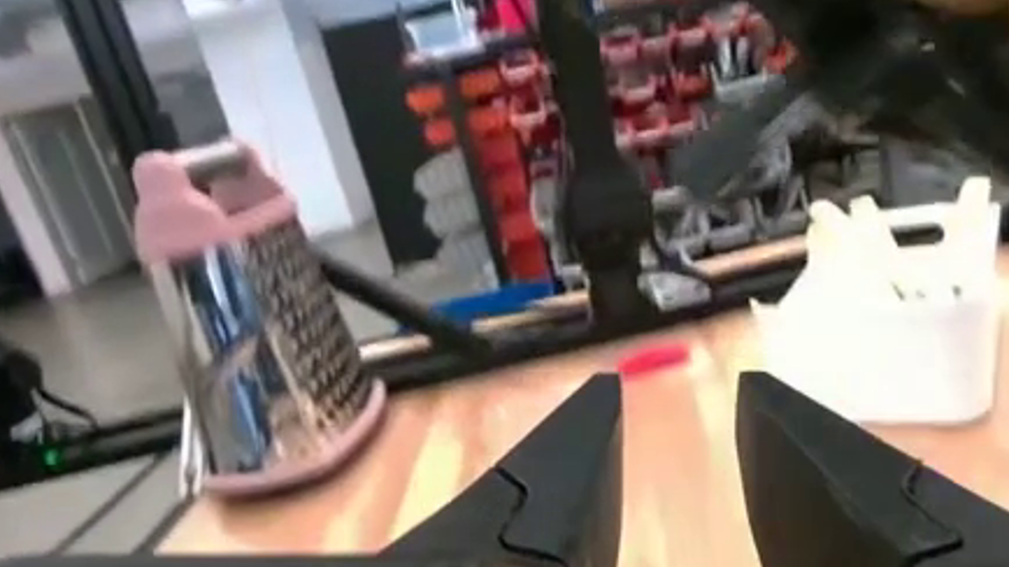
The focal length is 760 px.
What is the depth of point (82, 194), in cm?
482.0
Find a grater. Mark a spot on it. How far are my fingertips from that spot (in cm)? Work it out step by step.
Where the fingertips would meet: at (676, 402), depth ≈ 10.9 cm
Grater: at (282, 389), depth ≈ 54.8 cm
Ahead = object depth − fingertip depth = 54.8 − 10.9 = 43.9 cm
Right of the fingertips ≈ -24.5 cm
Down from the fingertips ≈ 6.6 cm
Total distance = √(ahead² + right² + down²) = √(43.9² + (-24.5)² + 6.6²) = 50.7 cm
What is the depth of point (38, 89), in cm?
465.4
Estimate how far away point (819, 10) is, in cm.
25.3
